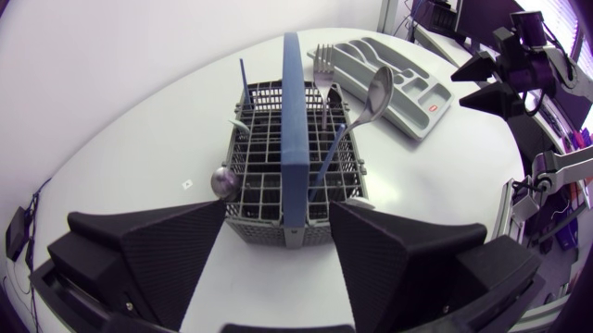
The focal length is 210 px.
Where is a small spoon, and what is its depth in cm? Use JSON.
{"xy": [222, 180], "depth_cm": 21.1}
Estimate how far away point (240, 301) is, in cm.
22.9
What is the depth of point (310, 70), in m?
0.556
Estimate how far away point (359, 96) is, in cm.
45.8
